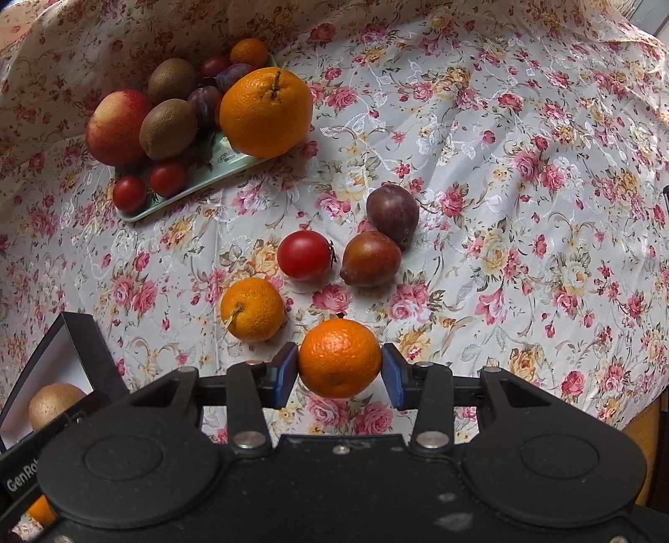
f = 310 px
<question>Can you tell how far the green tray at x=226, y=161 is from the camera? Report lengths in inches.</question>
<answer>9.3in.</answer>
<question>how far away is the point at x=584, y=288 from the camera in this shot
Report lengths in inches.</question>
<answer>7.8in.</answer>
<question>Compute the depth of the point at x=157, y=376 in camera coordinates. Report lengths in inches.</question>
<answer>8.2in.</answer>
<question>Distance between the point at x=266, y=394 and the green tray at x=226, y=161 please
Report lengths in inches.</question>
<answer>8.2in.</answer>
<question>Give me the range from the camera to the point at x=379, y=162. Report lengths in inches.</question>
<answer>8.9in.</answer>
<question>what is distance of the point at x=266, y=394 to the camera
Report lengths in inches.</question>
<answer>3.6in.</answer>
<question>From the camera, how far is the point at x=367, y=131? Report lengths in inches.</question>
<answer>9.1in.</answer>
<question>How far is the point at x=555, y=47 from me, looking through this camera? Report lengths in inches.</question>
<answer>9.8in.</answer>
